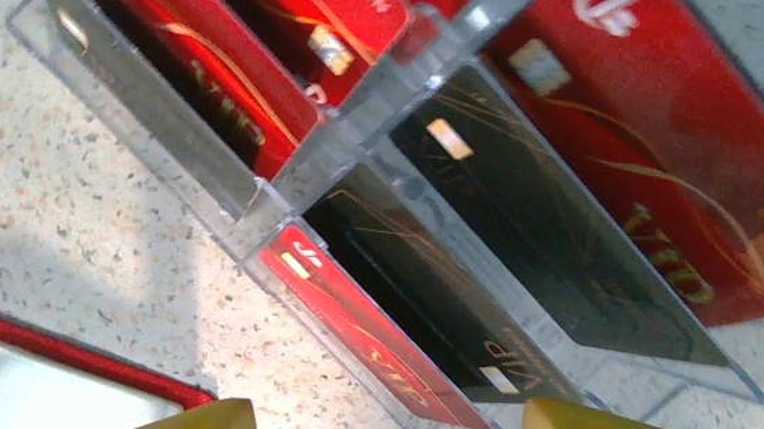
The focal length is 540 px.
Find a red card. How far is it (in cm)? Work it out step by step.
Location: (303, 267)
Edge pixels: (276, 238), (457, 424)
Span in pixels = √((457 − 276)² + (424 − 238)²) = 260 px
Actual span ≈ 8.4 cm
Distance from the camera = focal length × actual span / span in pixels = 540 × 8.4 / 260 = 17.4 cm
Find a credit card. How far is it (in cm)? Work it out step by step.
Location: (468, 138)
Edge pixels: (432, 97), (665, 357)
Span in pixels = √((665 − 432)² + (357 − 97)²) = 349 px
Actual span ≈ 8.7 cm
Distance from the camera = focal length × actual span / span in pixels = 540 × 8.7 / 349 = 13.5 cm
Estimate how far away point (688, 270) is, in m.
0.121
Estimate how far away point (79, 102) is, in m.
0.189
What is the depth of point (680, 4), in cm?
9.0
